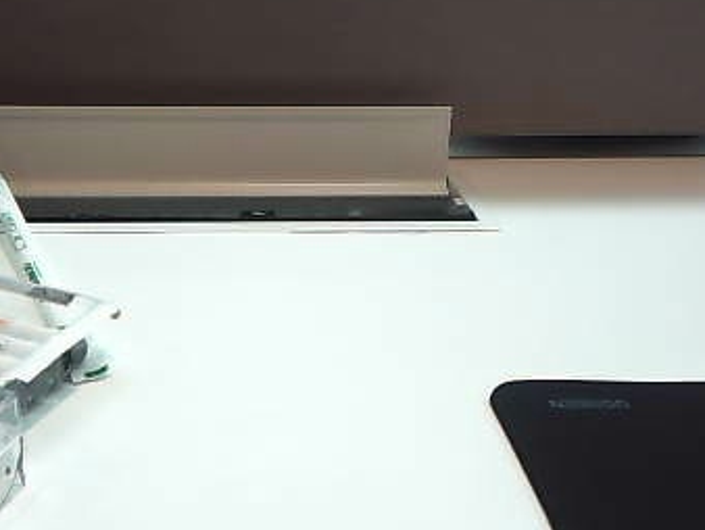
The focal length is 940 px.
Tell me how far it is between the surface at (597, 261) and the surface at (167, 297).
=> 26.5 cm.
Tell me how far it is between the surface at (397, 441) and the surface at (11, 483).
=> 16.2 cm.
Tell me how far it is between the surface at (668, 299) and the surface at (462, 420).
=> 19.0 cm.
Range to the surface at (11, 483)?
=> 35.4 cm.
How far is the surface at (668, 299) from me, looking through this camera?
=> 55.9 cm.
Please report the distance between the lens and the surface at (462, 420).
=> 42.9 cm.
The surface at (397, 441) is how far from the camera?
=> 40.9 cm.
